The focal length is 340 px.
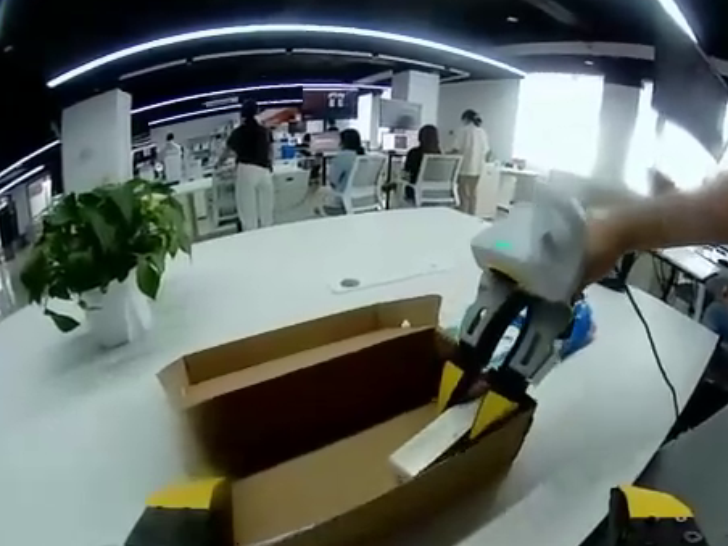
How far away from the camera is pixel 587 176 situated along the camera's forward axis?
3.811 metres

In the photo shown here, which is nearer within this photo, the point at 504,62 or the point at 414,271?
the point at 414,271

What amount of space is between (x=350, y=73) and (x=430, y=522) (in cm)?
711.9

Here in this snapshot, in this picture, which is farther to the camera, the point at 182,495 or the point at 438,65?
the point at 438,65

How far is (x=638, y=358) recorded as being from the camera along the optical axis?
42.9 centimetres

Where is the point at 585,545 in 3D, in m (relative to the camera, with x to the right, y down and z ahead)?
(0.199, 0.248, 0.187)

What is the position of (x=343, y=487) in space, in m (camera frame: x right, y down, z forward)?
(-0.026, 0.198, 0.274)

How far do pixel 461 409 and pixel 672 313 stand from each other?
2.426 ft

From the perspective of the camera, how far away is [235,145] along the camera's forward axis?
2.525 meters

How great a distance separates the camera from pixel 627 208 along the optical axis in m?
0.218

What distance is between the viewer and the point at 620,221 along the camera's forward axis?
0.215 metres

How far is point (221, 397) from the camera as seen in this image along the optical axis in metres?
0.277

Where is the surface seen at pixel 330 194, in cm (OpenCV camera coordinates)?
(-30.2, -69.7, 294.1)

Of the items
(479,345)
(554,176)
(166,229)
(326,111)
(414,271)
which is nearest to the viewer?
(479,345)

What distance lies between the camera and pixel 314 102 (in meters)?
2.997

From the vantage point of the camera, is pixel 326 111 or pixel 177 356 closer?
pixel 177 356

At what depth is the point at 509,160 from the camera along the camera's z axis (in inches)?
189.43

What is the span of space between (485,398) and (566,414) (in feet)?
0.649

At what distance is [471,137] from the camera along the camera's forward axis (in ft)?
10.622

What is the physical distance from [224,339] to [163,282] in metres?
0.389

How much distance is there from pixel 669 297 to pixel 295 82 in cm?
665.7

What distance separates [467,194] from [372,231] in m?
2.841

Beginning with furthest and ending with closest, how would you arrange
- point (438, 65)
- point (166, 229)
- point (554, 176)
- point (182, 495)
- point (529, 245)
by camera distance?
point (438, 65)
point (554, 176)
point (166, 229)
point (529, 245)
point (182, 495)
